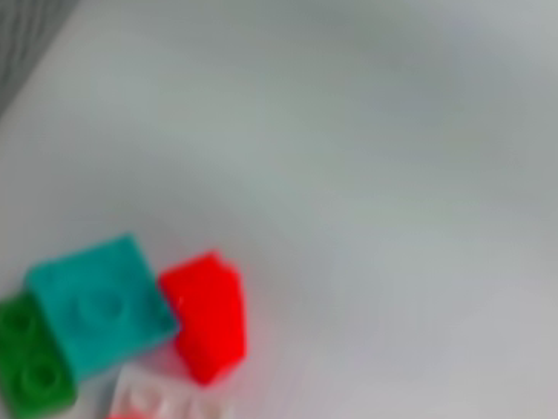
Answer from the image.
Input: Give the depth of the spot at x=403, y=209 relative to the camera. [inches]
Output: In camera coordinates, the spot at x=403, y=209 has a depth of 12.1 inches.
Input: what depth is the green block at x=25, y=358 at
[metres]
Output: In camera coordinates, the green block at x=25, y=358 has a depth of 0.230 metres.
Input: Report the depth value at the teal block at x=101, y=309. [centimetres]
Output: The teal block at x=101, y=309 has a depth from the camera of 24.3 centimetres.
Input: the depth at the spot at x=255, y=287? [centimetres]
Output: The spot at x=255, y=287 appears at a camera distance of 27.2 centimetres.
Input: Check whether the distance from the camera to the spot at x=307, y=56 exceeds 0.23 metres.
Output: Yes.
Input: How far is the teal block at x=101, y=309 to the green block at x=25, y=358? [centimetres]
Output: From the teal block at x=101, y=309 to the green block at x=25, y=358 it is 2.4 centimetres.
